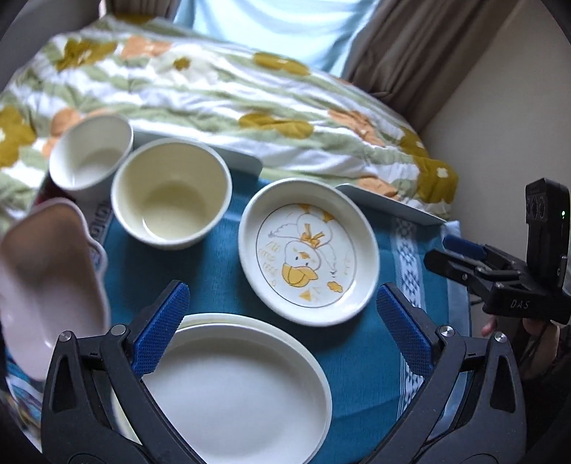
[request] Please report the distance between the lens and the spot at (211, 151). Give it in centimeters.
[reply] around 20.8 cm
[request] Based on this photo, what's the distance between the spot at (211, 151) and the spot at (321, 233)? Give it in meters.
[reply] around 0.164 m
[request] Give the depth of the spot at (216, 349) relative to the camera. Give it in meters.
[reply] around 0.165 m
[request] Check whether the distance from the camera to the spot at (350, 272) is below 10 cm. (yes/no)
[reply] no
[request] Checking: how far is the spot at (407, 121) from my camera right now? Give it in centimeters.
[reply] around 112.4 cm
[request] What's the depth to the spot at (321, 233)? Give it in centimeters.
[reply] around 28.3 cm
